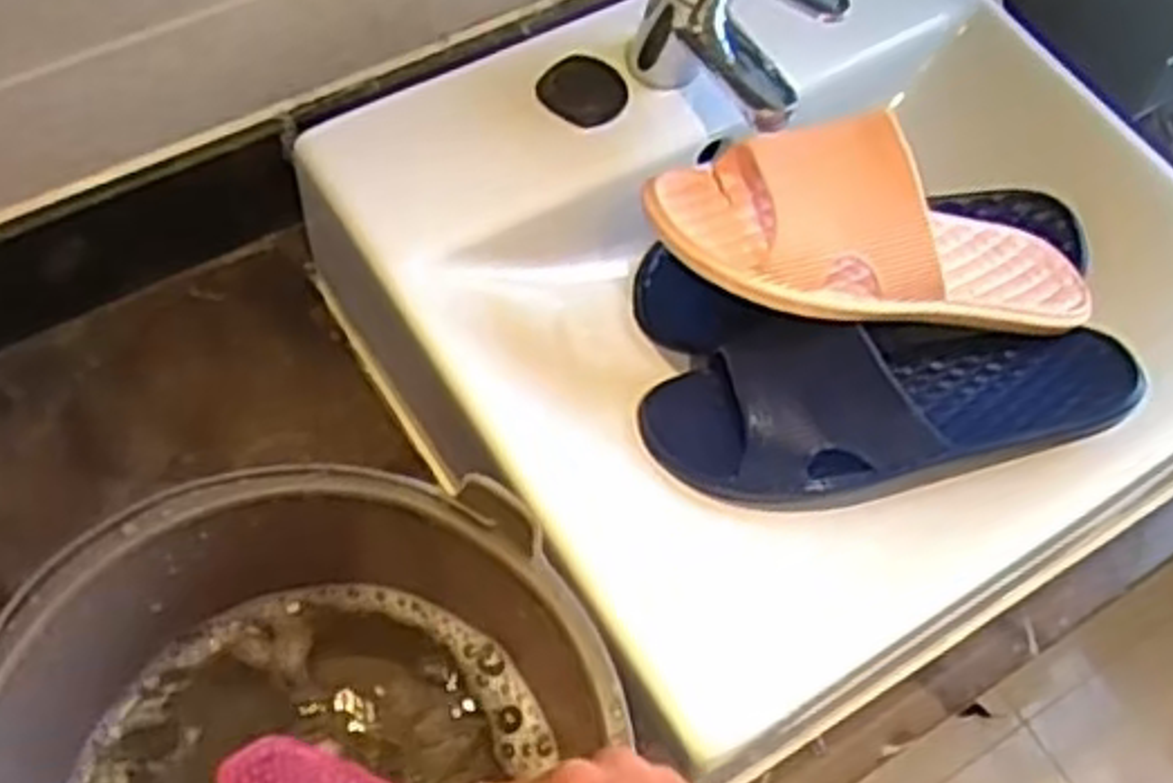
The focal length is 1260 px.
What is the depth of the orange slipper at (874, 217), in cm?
66.4
